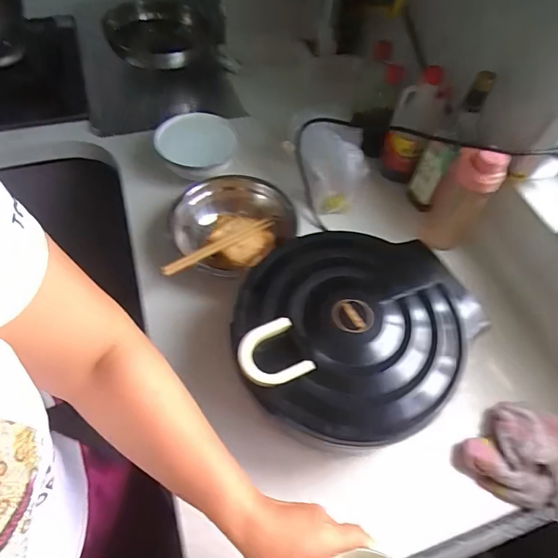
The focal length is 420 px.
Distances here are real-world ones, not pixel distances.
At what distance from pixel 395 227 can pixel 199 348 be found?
455 millimetres

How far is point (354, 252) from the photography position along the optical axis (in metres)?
0.604

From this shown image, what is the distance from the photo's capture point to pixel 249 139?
0.982 m

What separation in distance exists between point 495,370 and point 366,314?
1.628ft

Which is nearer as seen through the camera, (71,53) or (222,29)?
(71,53)

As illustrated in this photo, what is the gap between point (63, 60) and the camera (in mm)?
1083

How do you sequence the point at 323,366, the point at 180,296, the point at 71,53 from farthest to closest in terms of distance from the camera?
1. the point at 71,53
2. the point at 180,296
3. the point at 323,366

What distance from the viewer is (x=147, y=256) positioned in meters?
0.749

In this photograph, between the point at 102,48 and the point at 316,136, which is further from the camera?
the point at 102,48

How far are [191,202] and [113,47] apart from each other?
0.715 meters

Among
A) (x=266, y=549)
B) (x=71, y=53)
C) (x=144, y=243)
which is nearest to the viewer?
(x=266, y=549)

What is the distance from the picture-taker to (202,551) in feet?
1.645

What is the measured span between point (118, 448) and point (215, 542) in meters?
0.212

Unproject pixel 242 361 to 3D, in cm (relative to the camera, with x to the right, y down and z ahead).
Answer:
(-4.4, 10.0, 50.6)

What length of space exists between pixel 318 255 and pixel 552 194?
44.1 cm

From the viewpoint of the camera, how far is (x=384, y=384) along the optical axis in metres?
0.501

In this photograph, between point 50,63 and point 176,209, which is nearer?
point 176,209

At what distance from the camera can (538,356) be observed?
0.803 meters

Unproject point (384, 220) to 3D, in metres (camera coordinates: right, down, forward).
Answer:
(0.211, -0.116, 0.835)

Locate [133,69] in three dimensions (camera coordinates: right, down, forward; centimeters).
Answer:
(-39.4, -56.8, 113.5)

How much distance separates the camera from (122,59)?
1.132 m

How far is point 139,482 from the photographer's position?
703 millimetres

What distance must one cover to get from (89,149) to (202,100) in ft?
1.249
